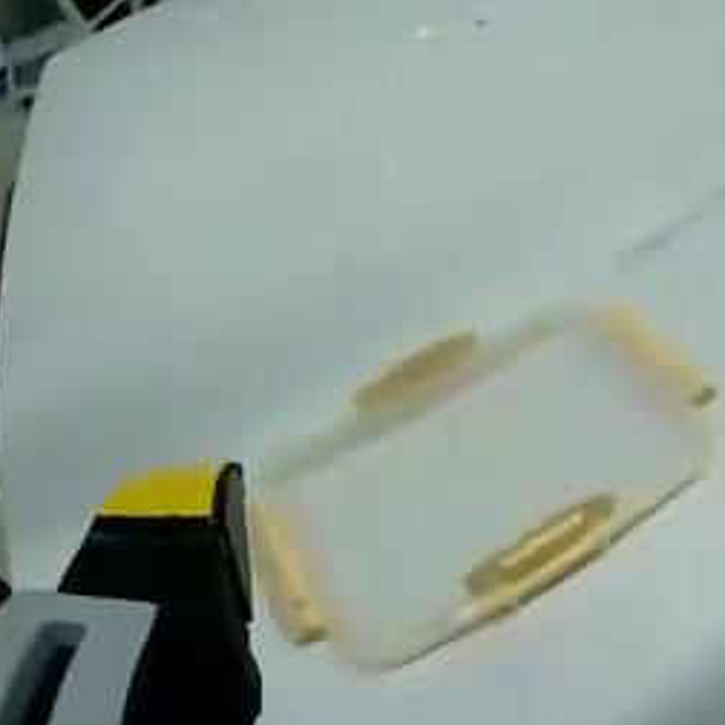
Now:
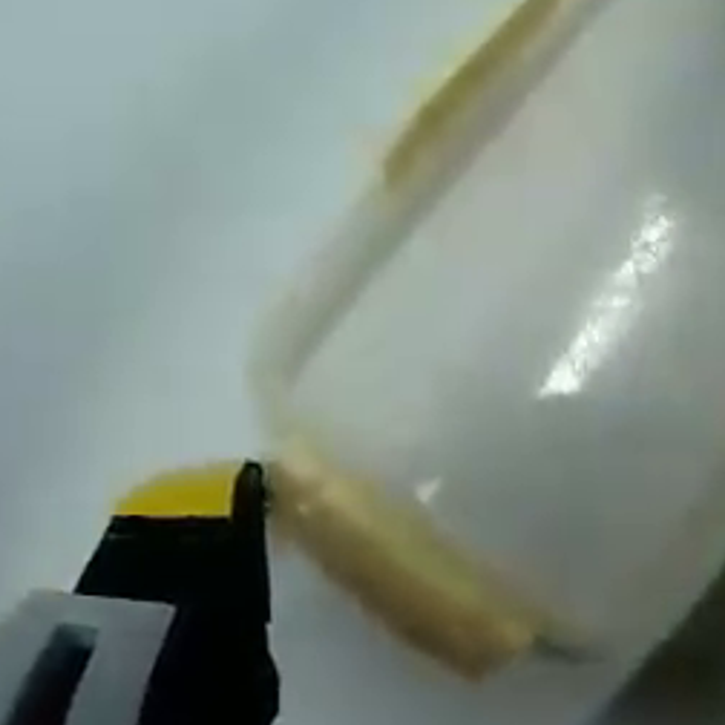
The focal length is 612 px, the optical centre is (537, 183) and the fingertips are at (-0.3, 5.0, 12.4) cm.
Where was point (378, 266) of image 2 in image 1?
[341, 452]
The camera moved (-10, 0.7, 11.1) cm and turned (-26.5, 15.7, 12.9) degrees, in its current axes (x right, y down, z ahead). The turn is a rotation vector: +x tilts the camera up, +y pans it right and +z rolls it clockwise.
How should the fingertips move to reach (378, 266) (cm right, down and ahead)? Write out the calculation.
Match in image 1: (341, 452)
Lens distortion: noticeable, but triangulation still works here
Without the rotation = (341, 452) rotated by (26.5, -15.7, -12.9) degrees = (204, 222)
Shift in x = 204 - 378 = -174 px
Pixels from centre = 204 - 537 = -333 px
Depth = (focal length · move right - pixels from centre · move ahead) / shift = (612 · (-10) - (-333) · 11.1) / (-174) = (-6120 - (-3696.3)) / (-174) = -2423.7 / (-174) = 13.9 cm
Right of the camera = (x - centre x) · depth / focal length = (378 - 537) · 13.9 / 612 = -3.6 cm
Down from the camera = (y - centre y) · depth / focal length = (266 - 183) · 13.9 / 612 = 1.9 cm
From the fingertips = (right, down, depth) - fingertips = (-3.6, 1.9, 13.9) - (-0.3, 5.0, 12.4) = (-3.3, -3.1, 1.5) cm
Between the fingers? no
